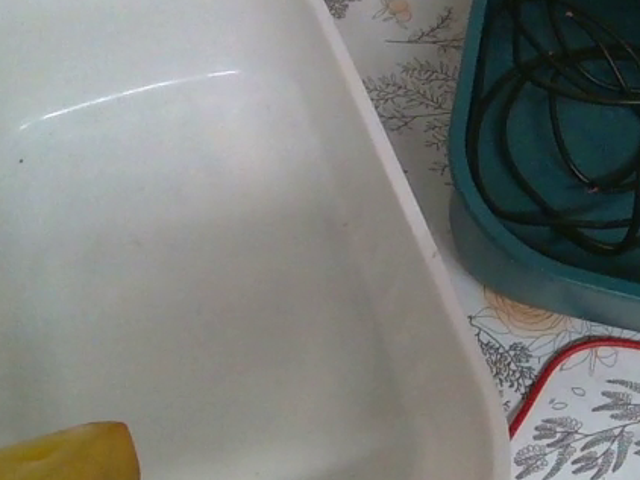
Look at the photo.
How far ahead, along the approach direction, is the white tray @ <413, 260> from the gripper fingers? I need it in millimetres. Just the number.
100
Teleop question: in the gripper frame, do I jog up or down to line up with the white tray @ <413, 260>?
down
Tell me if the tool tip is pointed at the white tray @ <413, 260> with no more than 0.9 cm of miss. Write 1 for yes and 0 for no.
0
